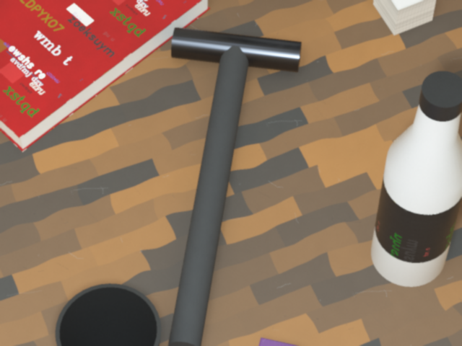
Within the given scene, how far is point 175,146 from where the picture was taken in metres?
1.23

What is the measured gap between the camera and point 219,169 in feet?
3.89

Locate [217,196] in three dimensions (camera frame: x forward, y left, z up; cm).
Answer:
(117.5, 1.1, -1.9)

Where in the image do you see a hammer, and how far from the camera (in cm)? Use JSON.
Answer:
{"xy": [216, 158], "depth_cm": 119.2}

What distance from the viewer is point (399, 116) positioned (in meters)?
1.24

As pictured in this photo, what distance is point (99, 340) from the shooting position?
43.44 inches

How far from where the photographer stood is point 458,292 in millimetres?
1157

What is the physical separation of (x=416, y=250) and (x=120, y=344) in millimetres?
235

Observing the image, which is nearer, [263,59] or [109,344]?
[109,344]

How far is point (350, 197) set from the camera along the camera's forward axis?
1.20 m

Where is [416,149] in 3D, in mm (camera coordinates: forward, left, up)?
(1021, -130, 16)

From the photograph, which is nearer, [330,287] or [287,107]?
[330,287]

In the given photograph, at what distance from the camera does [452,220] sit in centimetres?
108.8

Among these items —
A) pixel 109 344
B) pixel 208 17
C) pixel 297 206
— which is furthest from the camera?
pixel 208 17

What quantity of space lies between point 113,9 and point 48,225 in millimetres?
210

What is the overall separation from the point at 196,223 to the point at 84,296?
143 millimetres

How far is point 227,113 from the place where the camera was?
1215 mm

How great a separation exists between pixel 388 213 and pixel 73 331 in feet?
0.81
